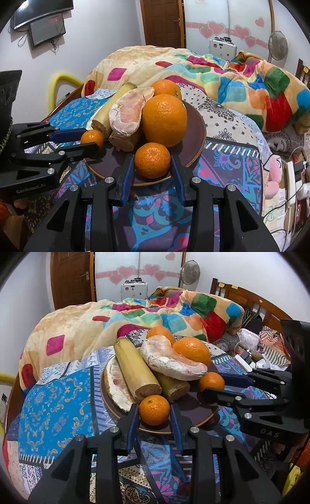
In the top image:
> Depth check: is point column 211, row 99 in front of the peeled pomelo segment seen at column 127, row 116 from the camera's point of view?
nope
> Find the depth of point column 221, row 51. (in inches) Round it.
42
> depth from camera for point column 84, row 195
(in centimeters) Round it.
6
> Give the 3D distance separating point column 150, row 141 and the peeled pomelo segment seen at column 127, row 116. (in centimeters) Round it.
4
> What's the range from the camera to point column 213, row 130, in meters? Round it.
0.18
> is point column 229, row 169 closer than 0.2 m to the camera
yep
